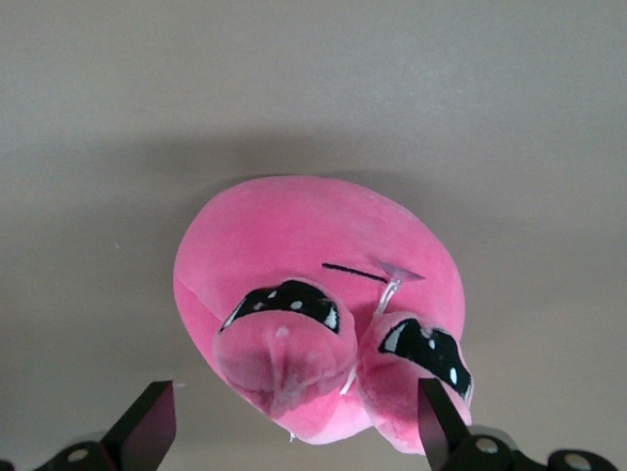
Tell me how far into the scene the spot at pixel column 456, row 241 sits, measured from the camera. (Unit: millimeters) 323 millimeters
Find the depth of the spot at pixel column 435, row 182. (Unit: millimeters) 310 millimeters
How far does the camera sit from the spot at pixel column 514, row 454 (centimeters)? 9.9 centimeters
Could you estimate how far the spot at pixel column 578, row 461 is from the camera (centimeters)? 9.2 centimeters
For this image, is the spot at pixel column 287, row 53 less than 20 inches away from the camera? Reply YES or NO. YES
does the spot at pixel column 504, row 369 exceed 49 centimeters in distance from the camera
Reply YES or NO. NO
